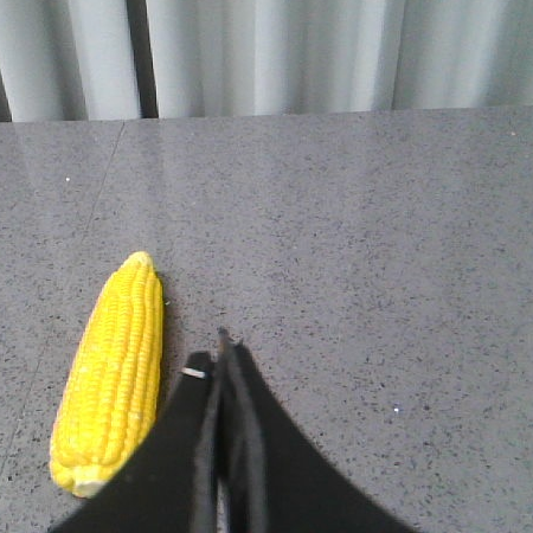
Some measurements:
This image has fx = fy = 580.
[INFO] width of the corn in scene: 4.9 centimeters
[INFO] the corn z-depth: 29.0 centimeters
